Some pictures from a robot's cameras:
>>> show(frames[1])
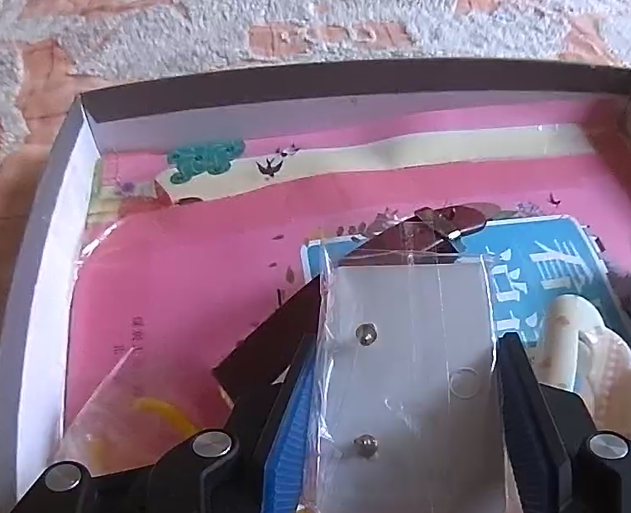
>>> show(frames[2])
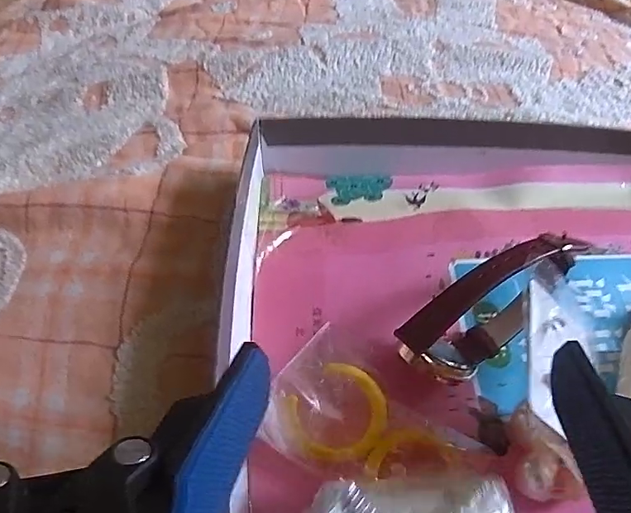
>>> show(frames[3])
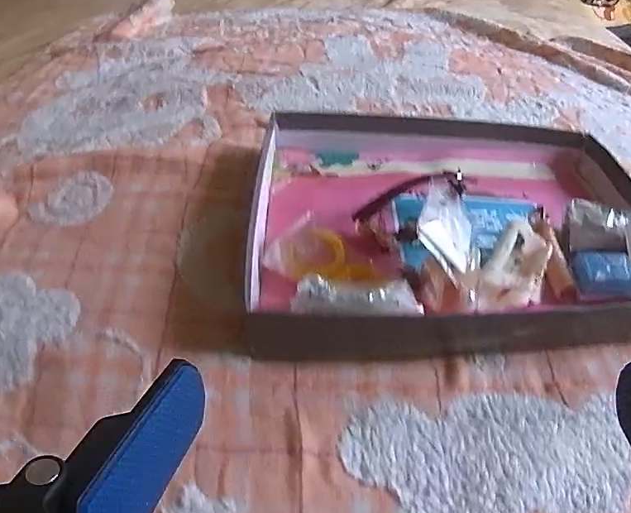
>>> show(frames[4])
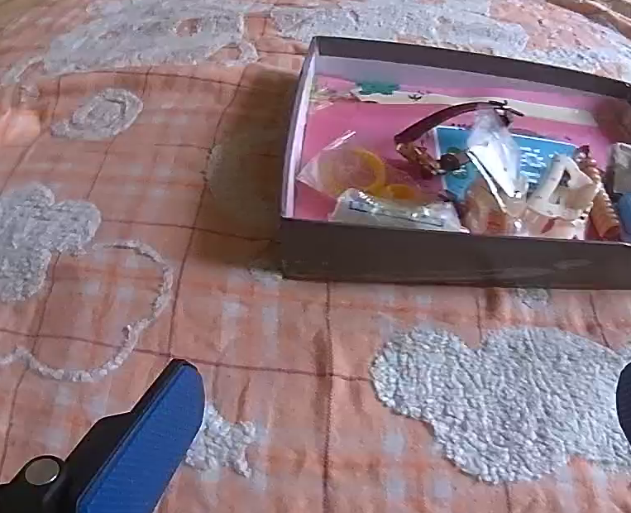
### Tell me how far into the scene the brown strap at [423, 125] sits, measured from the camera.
30.4 centimetres

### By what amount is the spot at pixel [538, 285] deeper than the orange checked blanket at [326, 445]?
5.6 centimetres

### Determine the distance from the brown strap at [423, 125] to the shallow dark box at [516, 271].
11.1 centimetres

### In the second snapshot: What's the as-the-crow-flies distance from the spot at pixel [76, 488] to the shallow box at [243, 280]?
14.9 centimetres

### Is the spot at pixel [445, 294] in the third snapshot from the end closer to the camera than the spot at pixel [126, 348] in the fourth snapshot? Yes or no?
yes

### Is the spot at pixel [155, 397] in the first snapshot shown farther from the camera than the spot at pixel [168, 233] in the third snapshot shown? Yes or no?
no

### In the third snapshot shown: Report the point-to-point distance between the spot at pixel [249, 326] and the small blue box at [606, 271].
23.1 centimetres

